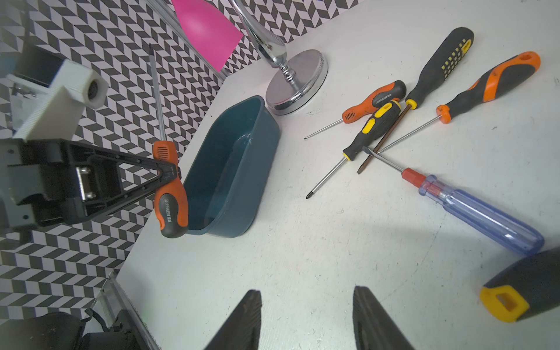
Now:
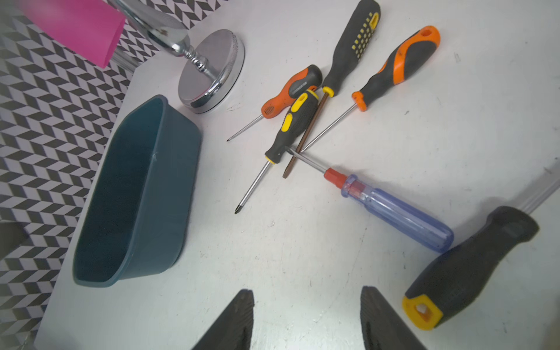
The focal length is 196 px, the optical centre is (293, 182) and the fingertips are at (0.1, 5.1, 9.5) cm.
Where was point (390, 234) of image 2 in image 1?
[467, 235]
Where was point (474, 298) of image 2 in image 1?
out of view
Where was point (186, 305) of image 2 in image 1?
[251, 268]
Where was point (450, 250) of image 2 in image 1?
[539, 254]
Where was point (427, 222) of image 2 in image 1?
[514, 224]
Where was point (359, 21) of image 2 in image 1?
[452, 45]
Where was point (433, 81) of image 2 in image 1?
[527, 101]
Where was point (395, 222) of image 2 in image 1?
[477, 221]
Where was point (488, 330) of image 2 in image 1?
out of view
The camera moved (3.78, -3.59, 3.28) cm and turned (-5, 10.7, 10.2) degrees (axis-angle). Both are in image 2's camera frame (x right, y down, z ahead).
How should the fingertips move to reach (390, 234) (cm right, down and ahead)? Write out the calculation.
Match in image 1: (467, 235)
Lens distortion: small
Corrected for the turn = (467, 235) rotated by (5, -10.7, -10.2) degrees = (413, 187)
Disparity in y = 187 - 234 = -47 px
Pixels from centre = 187 - 182 = 5 px
Depth = (focal length * move down - pixels from centre * move ahead) / disparity = (196 * (-3.59) - 5 * 3.28) / (-47) = (-703.64 - 16.4) / (-47) = -720.04 / (-47) = 15.3 cm
Right of the camera ≈ 7.5 cm
Down from the camera ≈ 3.8 cm
From the fingertips = (right, down, depth) - fingertips = (7.5, 3.8, 15.3) - (0.1, 5.1, 9.5) = (7.4, -1.3, 5.8) cm
Between the fingers? no
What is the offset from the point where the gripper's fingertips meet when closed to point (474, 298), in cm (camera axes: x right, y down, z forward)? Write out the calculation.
Match in image 1: out of view, so can't triangulate
Depth by eye ≈ 10.5 cm
Right of the camera ≈ 9.8 cm
Down from the camera ≈ 5.8 cm
From the fingertips = (right, down, depth) - fingertips = (9.8, 5.8, 10.5) - (0.1, 5.1, 9.5) = (9.7, 0.7, 1.0) cm
Between the fingers? no
